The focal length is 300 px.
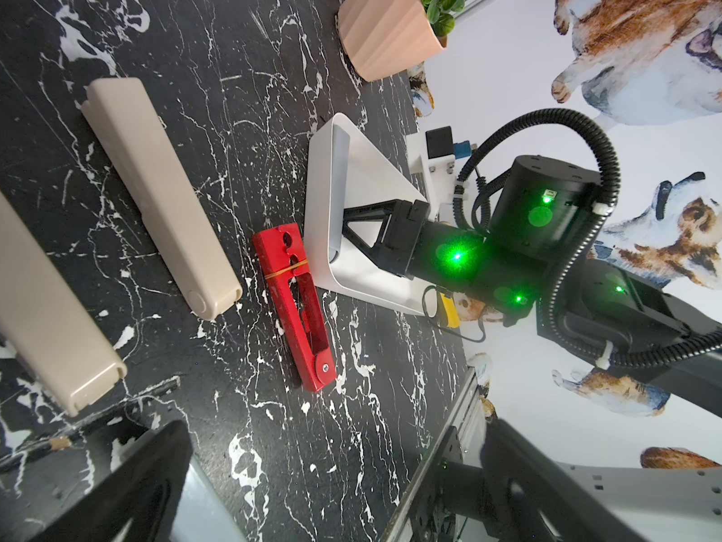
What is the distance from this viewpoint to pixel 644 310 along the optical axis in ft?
0.757

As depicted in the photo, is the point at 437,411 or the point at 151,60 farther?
the point at 437,411

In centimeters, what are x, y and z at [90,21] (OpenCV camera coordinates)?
(-17.0, -14.6, 17.3)

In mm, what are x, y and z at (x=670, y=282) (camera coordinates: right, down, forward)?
(519, 18, 556)

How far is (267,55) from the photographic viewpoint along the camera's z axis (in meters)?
0.301

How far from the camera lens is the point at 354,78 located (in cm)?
45.0

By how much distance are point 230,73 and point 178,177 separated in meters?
0.139

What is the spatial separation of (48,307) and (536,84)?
74.6cm

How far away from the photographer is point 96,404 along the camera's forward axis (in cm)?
15.5

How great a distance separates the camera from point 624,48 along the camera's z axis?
0.527m

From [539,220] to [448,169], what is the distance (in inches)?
4.66

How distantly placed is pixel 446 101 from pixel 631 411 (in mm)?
672

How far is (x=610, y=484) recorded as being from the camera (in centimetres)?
35.6

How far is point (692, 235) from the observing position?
536mm

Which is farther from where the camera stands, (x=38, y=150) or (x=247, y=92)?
(x=247, y=92)

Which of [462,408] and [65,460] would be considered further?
[462,408]

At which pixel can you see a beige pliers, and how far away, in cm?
(9, 263), 11.4 cm

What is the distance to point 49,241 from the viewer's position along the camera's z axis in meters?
0.146
